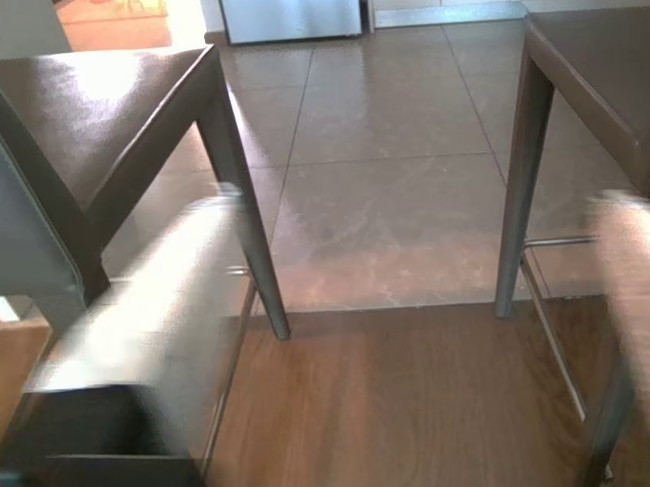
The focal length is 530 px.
Operator: Which is nearest the camera out of the spot at (613, 394) and the spot at (401, 11)? Answer in a sentence.
Robot: Comparing the spot at (613, 394) with the spot at (401, 11), the nearer to the camera is the spot at (613, 394).
Operator: Checking: how far is the spot at (433, 2) from my camera right now? Answer in a sentence.
Robot: From where the picture was taken, the spot at (433, 2) is about 2336 millimetres away.
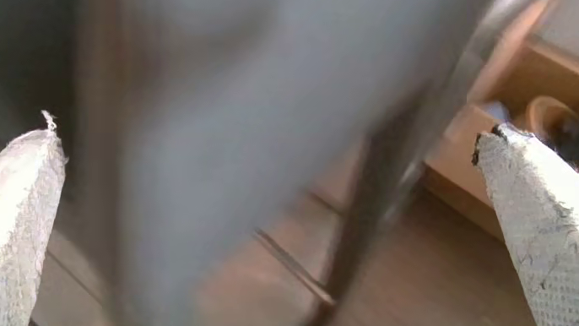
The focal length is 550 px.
Operator: Which is nearest the camera out of the spot at (359, 230) and the spot at (462, 244)? Answer in a sentence.
Robot: Comparing the spot at (359, 230) with the spot at (462, 244), the nearer to the camera is the spot at (359, 230).
Operator: Checking: how far is the spot at (377, 301) from my camera right now? Answer in a sentence.
Robot: From where the picture was taken, the spot at (377, 301) is about 927 millimetres away.
